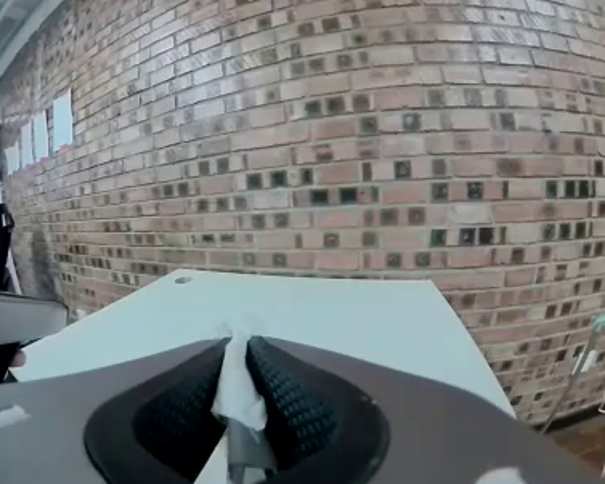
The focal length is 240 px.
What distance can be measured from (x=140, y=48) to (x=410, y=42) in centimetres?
93.6

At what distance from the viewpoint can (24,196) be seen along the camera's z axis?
0.970 metres

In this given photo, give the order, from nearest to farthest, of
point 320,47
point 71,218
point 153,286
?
point 320,47
point 153,286
point 71,218

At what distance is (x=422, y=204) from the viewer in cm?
62.4

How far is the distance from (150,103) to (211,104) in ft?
0.899

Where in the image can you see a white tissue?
(241, 391)

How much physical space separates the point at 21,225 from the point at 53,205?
696mm

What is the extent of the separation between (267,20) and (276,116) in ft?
1.039

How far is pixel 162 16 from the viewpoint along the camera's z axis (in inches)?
22.67

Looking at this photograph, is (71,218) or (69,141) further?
(71,218)

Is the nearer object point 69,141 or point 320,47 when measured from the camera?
point 320,47

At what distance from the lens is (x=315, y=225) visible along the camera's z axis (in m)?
0.685

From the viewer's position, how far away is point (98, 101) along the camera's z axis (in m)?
0.706

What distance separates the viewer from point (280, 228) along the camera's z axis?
0.705 metres

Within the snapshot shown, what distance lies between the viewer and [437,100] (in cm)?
55.2

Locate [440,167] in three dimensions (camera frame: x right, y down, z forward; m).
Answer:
(0.361, -0.182, 0.593)

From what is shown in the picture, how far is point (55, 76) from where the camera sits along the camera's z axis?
710 mm

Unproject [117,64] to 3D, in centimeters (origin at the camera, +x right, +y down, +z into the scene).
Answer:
(-72.2, -73.8, 65.0)
